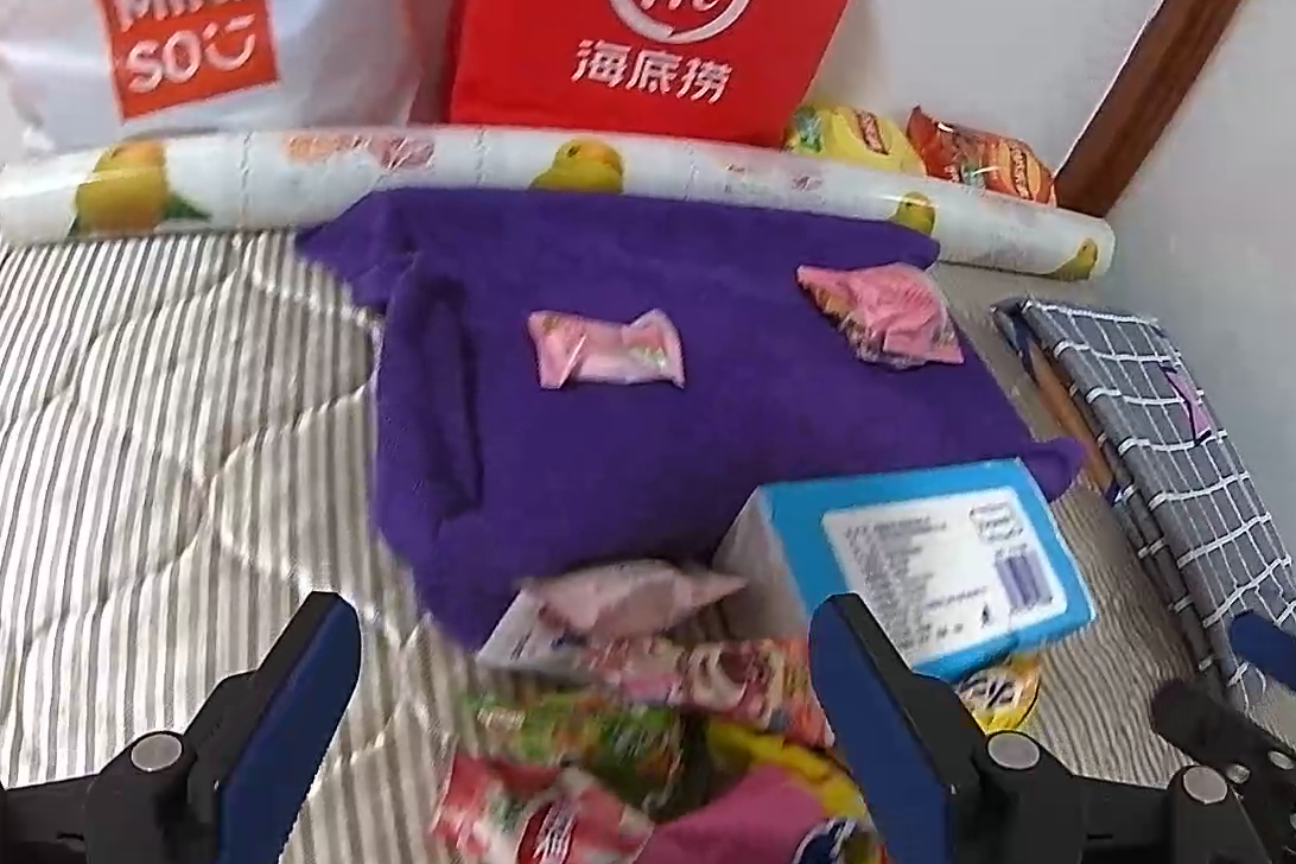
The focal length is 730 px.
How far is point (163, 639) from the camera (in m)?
0.222
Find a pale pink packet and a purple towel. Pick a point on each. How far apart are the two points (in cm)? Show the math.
Pale pink packet: at (575, 345), depth ~ 32.3 cm
Purple towel: at (502, 480), depth ~ 29.6 cm
Offset across the image ~ 6.4 cm
Depth offset = 32.3 - 29.6 = 2.7 cm
Total distance = sqrt(offset across the image**2 + depth offset**2) = sqrt(6.4**2 + 2.7**2) = 6.9 cm
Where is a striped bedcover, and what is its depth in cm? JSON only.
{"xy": [133, 458], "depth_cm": 26.5}
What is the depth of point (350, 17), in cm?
31.5
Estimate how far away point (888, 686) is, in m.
0.085
